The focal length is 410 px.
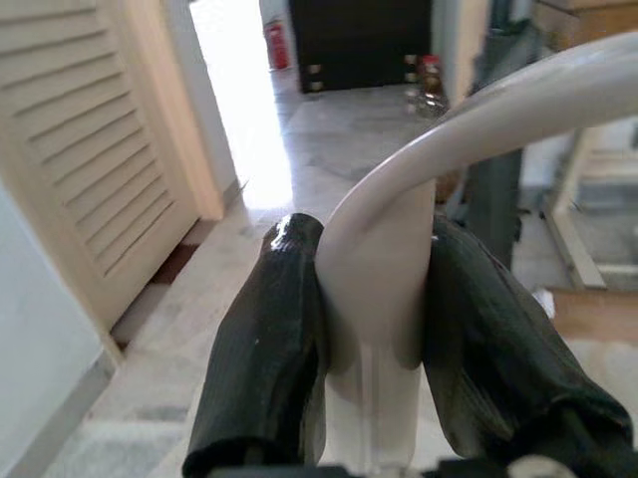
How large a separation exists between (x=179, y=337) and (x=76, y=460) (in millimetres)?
335

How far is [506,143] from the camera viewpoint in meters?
0.068

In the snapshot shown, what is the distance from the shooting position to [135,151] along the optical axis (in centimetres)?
122.0

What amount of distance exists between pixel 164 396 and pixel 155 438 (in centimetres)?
9.7

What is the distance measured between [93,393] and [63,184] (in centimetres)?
50.2

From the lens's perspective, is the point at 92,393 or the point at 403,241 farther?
the point at 92,393

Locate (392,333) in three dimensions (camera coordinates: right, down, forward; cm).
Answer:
(1.3, 1.9, 7.4)

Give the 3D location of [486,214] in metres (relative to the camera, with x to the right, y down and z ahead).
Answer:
(0.408, -0.039, 0.982)

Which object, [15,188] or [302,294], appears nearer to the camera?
[302,294]

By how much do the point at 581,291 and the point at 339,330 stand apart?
104.5 centimetres

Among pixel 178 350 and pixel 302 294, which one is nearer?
pixel 302 294

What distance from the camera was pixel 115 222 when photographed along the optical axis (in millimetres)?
1130

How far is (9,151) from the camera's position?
33.26 inches

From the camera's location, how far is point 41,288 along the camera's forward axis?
2.672ft

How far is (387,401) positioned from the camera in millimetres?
82

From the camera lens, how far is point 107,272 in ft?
3.593

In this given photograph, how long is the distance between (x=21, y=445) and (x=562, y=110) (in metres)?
1.041

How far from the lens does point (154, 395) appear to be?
93.2cm

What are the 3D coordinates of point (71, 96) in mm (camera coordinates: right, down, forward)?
(-618, -334, 993)

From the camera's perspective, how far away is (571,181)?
111.3 cm
